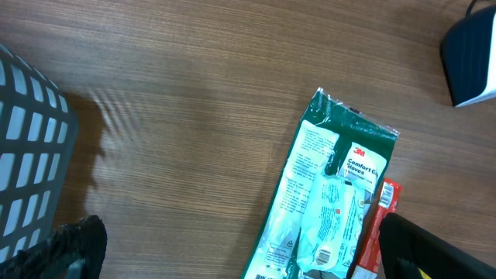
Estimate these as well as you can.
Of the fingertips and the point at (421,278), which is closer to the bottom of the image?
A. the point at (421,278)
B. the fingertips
A

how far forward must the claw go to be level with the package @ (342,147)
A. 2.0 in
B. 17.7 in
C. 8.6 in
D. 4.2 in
C

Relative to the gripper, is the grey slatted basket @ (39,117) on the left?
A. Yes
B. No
A

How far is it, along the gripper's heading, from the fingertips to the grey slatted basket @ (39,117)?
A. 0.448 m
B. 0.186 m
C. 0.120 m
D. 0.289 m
C

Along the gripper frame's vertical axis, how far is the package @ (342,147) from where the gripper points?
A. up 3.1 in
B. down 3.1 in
B

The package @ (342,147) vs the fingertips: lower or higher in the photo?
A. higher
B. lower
A

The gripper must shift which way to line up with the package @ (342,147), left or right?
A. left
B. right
B

